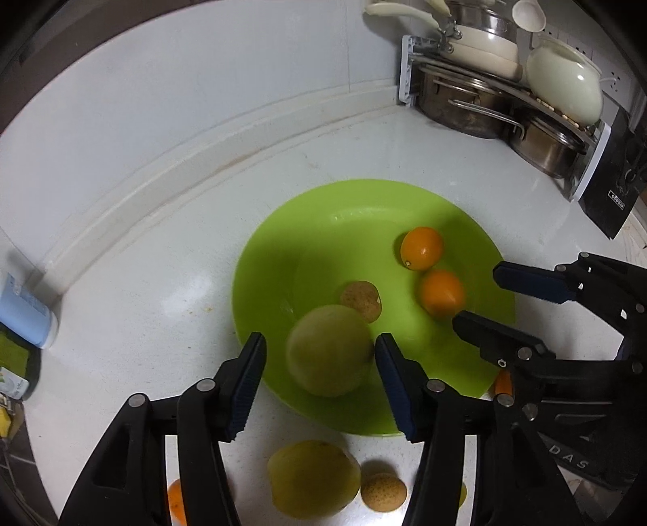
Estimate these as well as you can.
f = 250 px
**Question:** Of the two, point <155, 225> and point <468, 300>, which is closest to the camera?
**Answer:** point <468, 300>

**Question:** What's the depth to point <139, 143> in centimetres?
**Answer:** roughly 21 cm

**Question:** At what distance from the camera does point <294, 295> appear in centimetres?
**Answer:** roughly 18 cm

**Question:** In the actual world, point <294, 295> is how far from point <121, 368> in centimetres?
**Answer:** roughly 18 cm

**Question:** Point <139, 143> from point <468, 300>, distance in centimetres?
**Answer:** roughly 38 cm

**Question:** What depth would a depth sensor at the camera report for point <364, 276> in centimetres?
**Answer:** roughly 19 cm

